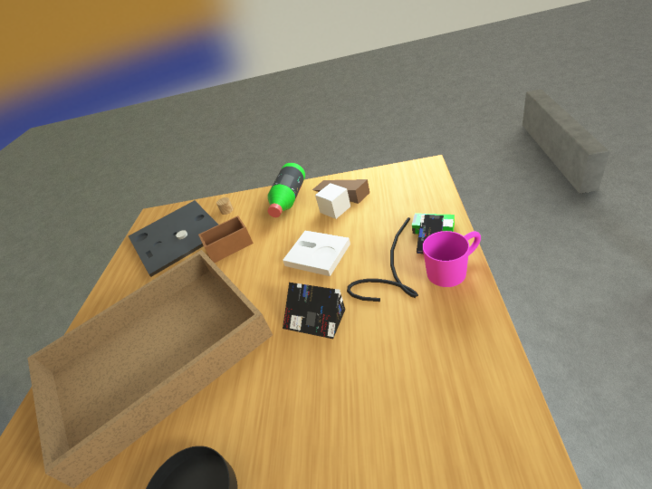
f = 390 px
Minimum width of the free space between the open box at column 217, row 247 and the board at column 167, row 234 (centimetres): 2.0 cm
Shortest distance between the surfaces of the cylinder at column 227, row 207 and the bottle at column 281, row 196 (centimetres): 11.1 cm
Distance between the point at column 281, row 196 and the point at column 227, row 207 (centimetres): 16.2 cm
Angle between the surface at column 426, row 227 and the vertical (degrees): 68 deg
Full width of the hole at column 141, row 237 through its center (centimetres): 3.4 cm
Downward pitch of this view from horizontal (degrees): 40 deg
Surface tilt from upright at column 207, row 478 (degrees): 90 deg
